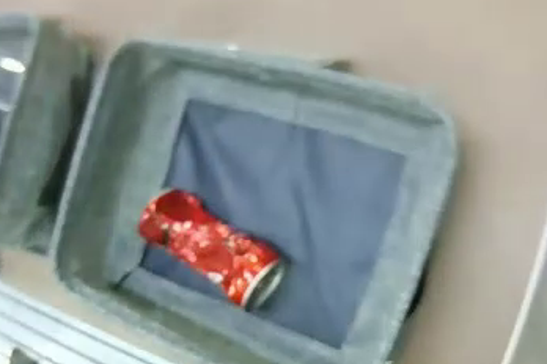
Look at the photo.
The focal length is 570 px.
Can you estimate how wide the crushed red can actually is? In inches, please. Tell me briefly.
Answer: About 1.7 inches, judging by the image.
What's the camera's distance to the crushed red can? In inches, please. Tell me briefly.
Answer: About 16.9 inches.
